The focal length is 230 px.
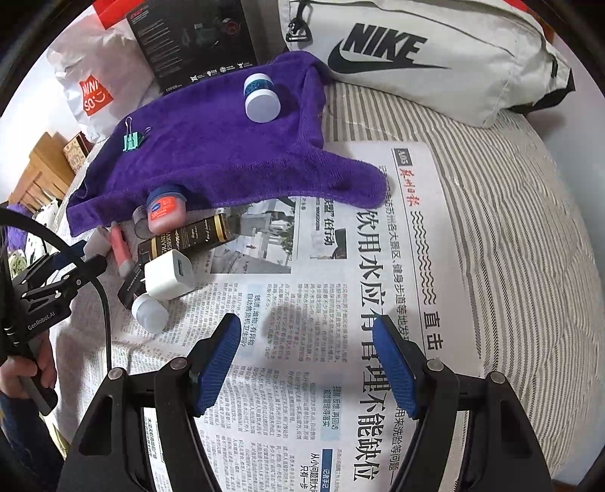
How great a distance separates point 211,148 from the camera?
20.9 cm

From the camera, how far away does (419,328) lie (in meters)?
0.123

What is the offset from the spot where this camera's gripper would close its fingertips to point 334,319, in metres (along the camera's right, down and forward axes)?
(0.015, 0.000, 0.004)

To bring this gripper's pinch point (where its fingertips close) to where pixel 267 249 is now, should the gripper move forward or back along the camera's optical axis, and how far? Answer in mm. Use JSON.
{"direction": "forward", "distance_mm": 31}

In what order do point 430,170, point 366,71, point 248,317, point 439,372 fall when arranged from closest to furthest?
point 439,372 → point 248,317 → point 430,170 → point 366,71

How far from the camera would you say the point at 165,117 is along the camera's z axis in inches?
10.41

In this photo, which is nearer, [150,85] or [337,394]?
[337,394]

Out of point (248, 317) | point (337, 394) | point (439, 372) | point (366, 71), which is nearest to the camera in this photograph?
point (439, 372)

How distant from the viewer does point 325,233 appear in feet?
0.520

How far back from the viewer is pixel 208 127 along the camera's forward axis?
9.01 inches

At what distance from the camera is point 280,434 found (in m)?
0.108

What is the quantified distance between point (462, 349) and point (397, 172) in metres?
0.137

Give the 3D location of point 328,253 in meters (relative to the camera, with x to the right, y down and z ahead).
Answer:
(0.014, -0.003, 0.152)

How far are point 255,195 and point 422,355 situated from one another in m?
0.152

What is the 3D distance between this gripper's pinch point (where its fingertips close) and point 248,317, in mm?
40

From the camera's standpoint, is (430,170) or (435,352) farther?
(430,170)

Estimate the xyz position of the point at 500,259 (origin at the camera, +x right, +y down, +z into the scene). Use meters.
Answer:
(0.148, 0.001, 0.134)

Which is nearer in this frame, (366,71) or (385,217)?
(385,217)

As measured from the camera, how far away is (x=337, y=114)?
21.5 cm

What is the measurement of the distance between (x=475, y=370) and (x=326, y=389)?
96mm

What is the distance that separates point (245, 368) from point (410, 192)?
165mm

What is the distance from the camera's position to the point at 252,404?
0.115m

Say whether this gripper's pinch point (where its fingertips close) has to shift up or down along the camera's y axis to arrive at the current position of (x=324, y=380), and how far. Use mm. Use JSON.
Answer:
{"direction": "down", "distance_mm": 32}

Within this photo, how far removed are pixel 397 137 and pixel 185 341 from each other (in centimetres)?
24.9

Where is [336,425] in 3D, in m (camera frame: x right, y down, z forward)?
(0.017, 0.096, 0.107)

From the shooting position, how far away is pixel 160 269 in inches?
5.34

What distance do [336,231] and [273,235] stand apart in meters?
0.044
